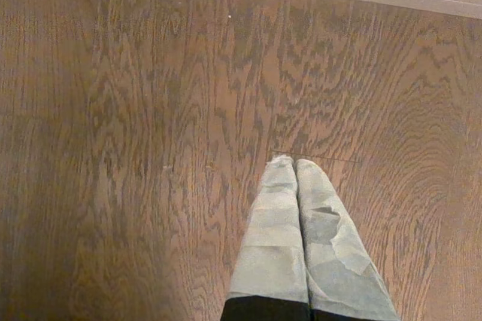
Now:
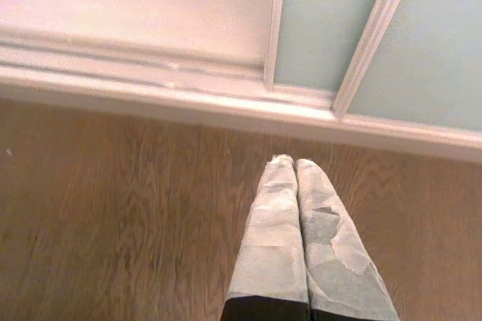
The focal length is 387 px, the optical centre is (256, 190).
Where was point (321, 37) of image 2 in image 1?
out of view
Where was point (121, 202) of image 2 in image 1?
[91, 92]
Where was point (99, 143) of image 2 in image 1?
[50, 5]
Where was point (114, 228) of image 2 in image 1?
[87, 125]
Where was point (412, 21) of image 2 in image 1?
out of view
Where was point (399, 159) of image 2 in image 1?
[466, 28]
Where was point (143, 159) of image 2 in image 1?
[113, 29]
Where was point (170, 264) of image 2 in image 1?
[161, 171]
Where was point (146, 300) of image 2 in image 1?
[137, 213]
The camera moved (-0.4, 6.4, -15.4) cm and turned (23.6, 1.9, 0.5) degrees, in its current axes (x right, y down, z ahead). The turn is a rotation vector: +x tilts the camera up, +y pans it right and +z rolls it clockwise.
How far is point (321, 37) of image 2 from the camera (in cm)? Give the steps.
Same point in image 1: out of view, so can't triangulate
Depth ≈ 54.2 cm
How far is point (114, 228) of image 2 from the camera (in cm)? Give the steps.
Same point in image 1: (87, 125)
Lens distortion: small
With the camera's turn undone = (87, 125) rotated by (-23.6, -1.9, -0.5) degrees = (68, 289)
Disparity in y = 289 - 228 = 61 px
Pixels from centre = 289 - 190 = 99 px
Depth = (focal length * move down - pixels from centre * move ahead) / disparity = (387 * 6.4 - 99 * (-15.4)) / 61 = (2476.8 - (-1524.6)) / 61 = 4001.4 / 61 = 65.6 cm
